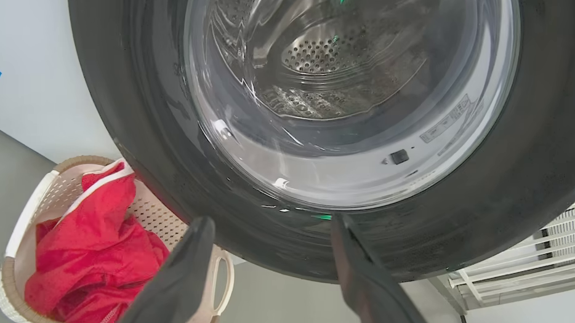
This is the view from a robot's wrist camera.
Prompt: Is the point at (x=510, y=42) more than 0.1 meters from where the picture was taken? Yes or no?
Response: Yes

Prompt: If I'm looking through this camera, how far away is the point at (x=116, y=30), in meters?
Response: Looking through the camera, the point at (x=116, y=30) is about 0.255 meters away.

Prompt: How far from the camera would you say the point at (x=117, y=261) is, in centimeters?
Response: Seen from the camera, the point at (x=117, y=261) lies at a depth of 37.3 centimeters.

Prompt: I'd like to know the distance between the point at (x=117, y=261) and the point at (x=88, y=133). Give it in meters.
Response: In the real scene, the point at (x=117, y=261) and the point at (x=88, y=133) are separated by 0.172 meters, point to point.

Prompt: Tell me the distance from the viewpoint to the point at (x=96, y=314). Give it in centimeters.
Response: Along the camera's viewing axis, the point at (x=96, y=314) is 34.3 centimeters out.

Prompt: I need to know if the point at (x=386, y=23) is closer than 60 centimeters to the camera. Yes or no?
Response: Yes

